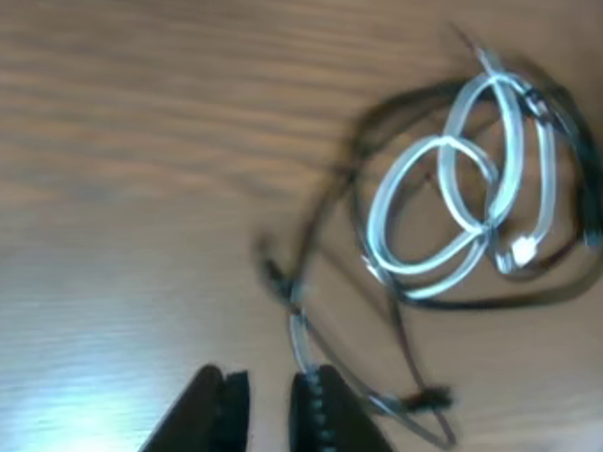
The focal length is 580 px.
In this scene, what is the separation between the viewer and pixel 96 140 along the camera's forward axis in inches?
10.86

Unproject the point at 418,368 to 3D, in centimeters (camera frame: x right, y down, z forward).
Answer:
(7.2, 8.8, 36.8)

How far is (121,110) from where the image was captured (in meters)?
0.279

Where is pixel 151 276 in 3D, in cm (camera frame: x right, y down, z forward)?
(-7.8, 2.6, 29.4)

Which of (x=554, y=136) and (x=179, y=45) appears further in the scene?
(x=554, y=136)

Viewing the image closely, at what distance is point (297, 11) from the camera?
313 mm

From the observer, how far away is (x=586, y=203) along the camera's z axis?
0.415 meters

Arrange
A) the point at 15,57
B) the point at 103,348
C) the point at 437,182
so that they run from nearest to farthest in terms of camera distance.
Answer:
1. the point at 15,57
2. the point at 103,348
3. the point at 437,182

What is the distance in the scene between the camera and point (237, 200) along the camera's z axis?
30.9 cm

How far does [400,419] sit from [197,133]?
0.708 ft

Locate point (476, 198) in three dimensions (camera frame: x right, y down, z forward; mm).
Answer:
(112, -18, 375)

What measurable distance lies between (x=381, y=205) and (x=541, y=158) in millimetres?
129

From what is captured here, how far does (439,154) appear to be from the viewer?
360 mm

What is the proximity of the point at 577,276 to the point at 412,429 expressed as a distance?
0.534 feet

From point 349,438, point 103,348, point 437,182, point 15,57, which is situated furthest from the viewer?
point 437,182

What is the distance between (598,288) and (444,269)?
13.8 centimetres

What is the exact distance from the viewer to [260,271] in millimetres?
318

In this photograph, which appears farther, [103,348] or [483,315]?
[483,315]

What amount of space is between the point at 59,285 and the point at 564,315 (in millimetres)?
335

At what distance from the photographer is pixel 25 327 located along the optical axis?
271 mm

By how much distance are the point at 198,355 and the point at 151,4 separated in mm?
185

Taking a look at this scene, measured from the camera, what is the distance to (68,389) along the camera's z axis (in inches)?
11.10

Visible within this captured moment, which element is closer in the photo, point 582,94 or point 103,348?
point 103,348
